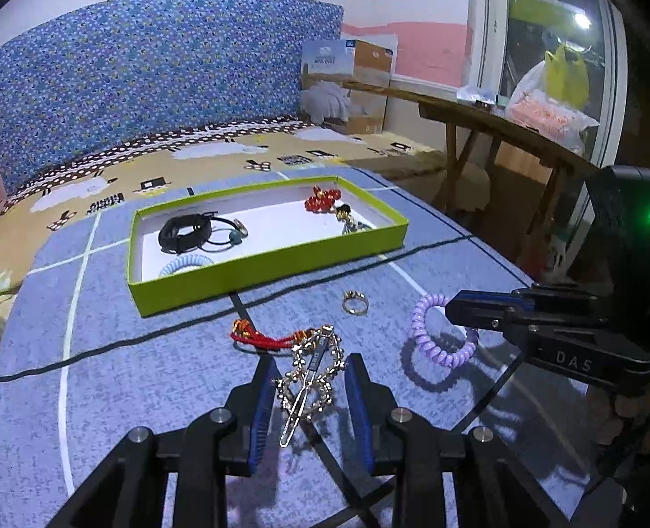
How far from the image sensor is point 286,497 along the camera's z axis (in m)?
0.101

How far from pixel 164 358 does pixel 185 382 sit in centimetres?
2.7

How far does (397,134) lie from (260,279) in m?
1.454

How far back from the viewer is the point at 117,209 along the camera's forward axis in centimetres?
33.5

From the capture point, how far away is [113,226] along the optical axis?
0.969ft

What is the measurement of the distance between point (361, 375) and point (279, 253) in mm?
145

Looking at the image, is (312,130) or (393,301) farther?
(312,130)

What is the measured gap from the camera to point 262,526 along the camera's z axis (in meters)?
0.085

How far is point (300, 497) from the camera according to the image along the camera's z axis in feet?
0.332

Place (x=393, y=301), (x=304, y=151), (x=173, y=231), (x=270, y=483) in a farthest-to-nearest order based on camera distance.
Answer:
(x=304, y=151), (x=173, y=231), (x=393, y=301), (x=270, y=483)

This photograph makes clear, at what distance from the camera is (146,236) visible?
0.279 metres

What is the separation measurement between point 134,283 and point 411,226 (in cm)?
32.1

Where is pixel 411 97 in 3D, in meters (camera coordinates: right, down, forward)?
(0.188, -0.360, 0.500)

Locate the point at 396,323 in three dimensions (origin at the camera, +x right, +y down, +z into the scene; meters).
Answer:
(0.058, 0.047, 0.213)

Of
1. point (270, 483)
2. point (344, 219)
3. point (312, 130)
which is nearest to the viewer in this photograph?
point (270, 483)

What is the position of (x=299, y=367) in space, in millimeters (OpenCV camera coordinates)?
(-11, 46, 117)

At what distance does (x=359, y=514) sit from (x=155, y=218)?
0.341 meters

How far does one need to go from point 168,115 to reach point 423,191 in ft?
3.887

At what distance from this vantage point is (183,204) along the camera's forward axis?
0.297 metres

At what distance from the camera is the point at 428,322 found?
217mm

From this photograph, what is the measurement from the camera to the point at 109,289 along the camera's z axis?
0.205 m

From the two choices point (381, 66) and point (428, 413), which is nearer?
point (428, 413)

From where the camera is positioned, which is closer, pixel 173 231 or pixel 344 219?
pixel 173 231
